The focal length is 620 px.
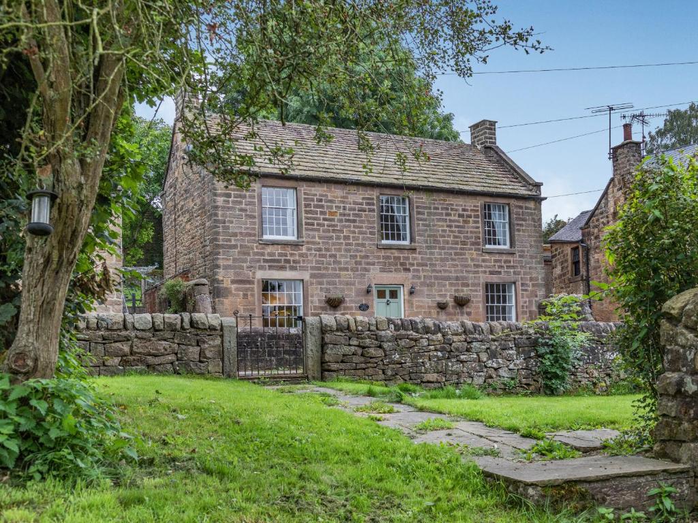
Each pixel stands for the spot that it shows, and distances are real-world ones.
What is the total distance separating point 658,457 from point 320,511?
3.07 meters

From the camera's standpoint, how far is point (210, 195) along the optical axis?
1858 centimetres

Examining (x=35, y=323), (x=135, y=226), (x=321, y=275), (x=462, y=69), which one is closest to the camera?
(x=35, y=323)

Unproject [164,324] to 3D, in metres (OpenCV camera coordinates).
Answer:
(-3.36, 1.15, 11.22)

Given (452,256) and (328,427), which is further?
(452,256)

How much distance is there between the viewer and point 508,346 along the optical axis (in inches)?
532

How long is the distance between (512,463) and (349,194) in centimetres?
1542

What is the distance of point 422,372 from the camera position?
12.7m

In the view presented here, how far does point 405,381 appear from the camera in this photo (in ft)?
41.4

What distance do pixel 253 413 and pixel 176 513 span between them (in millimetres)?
3190

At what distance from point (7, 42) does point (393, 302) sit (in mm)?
16488

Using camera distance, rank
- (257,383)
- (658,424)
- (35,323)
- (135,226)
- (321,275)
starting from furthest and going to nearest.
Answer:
(135,226)
(321,275)
(257,383)
(658,424)
(35,323)

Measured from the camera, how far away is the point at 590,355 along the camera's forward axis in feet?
46.0

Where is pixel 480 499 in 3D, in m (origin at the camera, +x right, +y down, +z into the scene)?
(1.01, 1.84, 4.75)

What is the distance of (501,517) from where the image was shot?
177 inches

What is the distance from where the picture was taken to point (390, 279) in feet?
67.1

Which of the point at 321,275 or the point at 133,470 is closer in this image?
the point at 133,470

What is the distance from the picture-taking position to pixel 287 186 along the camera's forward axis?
19.3 meters

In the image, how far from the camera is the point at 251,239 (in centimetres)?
1872

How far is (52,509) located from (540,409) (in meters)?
6.73

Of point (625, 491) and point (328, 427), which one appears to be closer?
point (625, 491)

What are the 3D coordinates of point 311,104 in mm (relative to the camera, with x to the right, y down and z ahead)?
(-1820, -7560, 29656)

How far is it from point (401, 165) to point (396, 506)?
3.29 m
